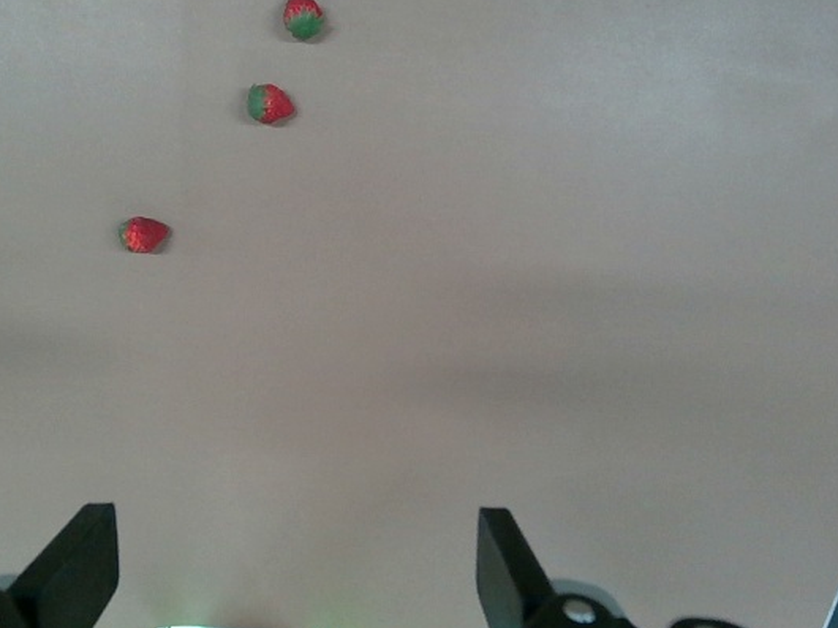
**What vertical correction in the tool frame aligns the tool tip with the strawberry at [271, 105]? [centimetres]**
Up by 18cm.

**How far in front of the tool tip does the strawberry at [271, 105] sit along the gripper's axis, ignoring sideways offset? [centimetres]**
36cm.

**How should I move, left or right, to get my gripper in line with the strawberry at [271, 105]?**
Left.

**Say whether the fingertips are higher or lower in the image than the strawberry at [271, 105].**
Lower.

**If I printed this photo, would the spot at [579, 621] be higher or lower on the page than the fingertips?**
Lower.

